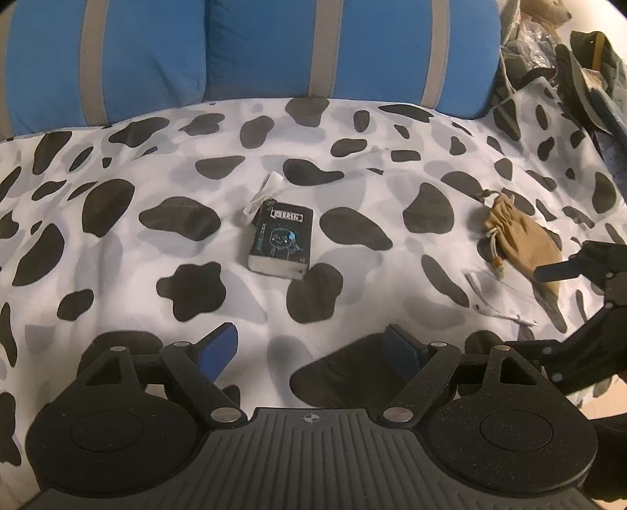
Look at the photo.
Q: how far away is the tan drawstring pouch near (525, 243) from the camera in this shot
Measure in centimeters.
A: Around 28.2 centimeters
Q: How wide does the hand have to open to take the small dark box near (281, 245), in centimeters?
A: Around 4.8 centimeters
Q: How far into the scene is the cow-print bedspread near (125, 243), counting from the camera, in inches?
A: Around 9.3 inches
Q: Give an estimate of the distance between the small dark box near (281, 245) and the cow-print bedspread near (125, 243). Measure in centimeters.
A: Around 15.2 centimeters
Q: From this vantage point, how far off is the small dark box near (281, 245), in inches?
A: Around 9.5 inches
